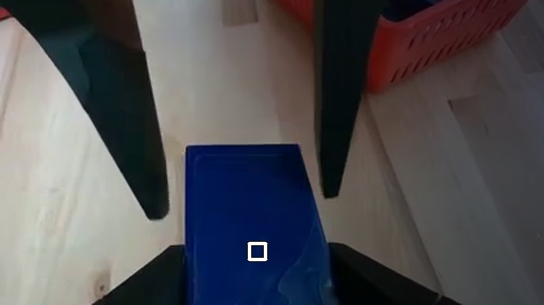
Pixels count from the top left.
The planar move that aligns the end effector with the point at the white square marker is 0cm left and 1cm up.
